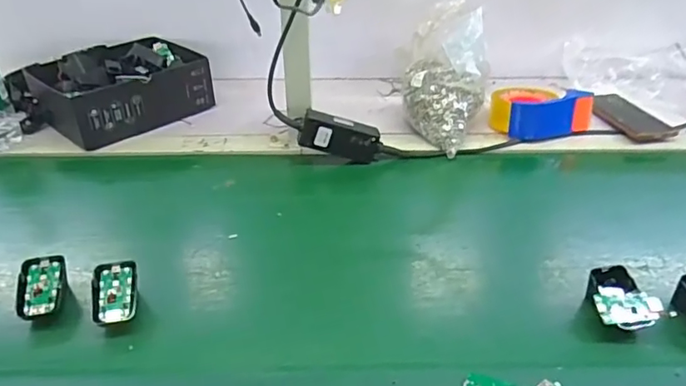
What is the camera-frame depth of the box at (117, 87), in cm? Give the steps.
Opposite edges: (41, 111), (209, 61)
Physical span across the view ≈ 29.9 cm
Apparent span = √((209 - 41)² + (111 - 61)²) = 175 px
Focal length ≈ 540 px
Depth = focal length × physical span / apparent span = 540 × 29.9 / 175 = 92.3 cm
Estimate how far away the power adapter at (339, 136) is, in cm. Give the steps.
Opposite edges: (301, 125), (380, 149)
Physical span across the view ≈ 12.1 cm
Apparent span = √((380 - 301)² + (149 - 125)²) = 83 px
Depth = focal length × physical span / apparent span = 540 × 12.1 / 83 = 78.7 cm
